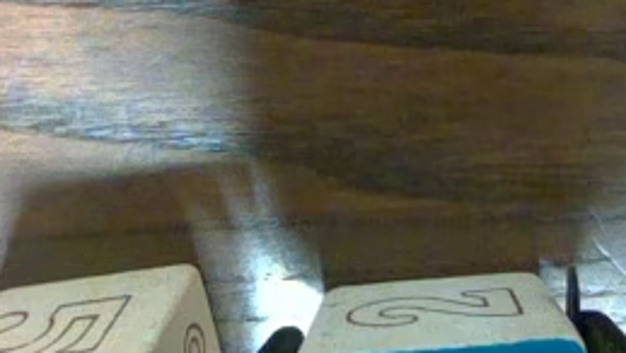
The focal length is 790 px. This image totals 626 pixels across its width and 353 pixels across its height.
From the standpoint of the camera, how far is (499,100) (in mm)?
98

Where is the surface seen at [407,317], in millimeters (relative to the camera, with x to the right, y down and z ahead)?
(11, 16, 92)

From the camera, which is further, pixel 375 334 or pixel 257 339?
pixel 257 339

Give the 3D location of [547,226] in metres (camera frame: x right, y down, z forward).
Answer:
(0.032, 0.007, 0.103)

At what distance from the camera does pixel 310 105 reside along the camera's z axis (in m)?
0.101

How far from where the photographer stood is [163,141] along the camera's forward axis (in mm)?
106

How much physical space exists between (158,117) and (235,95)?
11mm

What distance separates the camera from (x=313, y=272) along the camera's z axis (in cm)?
11.0

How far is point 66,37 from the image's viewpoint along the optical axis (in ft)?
0.337

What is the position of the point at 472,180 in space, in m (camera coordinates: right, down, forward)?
(0.021, 0.000, 0.102)

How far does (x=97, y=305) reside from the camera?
0.348ft

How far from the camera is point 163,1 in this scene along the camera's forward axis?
99 millimetres

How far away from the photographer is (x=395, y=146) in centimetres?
10.2

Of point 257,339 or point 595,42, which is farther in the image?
point 257,339

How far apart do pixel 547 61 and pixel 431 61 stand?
1.5cm

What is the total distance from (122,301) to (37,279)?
0.017 meters

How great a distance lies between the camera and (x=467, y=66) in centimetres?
9.7

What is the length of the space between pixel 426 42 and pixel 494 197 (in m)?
0.023
